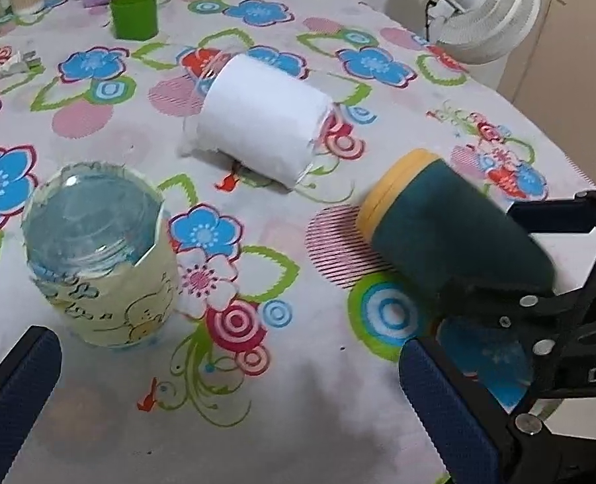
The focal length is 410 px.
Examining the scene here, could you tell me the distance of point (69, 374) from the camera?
16.9 centimetres

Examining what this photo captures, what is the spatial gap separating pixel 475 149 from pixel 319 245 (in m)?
0.18

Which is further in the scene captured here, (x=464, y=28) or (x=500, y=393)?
(x=464, y=28)

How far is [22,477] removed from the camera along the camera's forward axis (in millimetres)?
132

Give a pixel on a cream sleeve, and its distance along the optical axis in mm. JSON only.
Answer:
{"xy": [101, 256], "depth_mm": 135}

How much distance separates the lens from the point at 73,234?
0.448 feet

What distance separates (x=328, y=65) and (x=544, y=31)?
1107 millimetres

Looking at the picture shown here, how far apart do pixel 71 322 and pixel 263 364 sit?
9.2 centimetres

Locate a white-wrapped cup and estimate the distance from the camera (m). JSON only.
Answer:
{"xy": [262, 121], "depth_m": 0.223}

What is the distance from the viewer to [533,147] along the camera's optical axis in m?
0.34

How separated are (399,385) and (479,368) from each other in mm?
51

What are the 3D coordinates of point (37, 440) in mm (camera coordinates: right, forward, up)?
(-116, 145, -97)

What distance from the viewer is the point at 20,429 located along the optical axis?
74mm

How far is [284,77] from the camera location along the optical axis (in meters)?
0.23

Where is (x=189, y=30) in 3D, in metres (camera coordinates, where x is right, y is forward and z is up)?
(-0.115, 0.399, 0.236)

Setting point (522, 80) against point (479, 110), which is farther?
point (522, 80)

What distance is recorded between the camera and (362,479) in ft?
0.53

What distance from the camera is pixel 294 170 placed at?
23.2cm

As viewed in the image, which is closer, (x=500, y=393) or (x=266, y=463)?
(x=266, y=463)
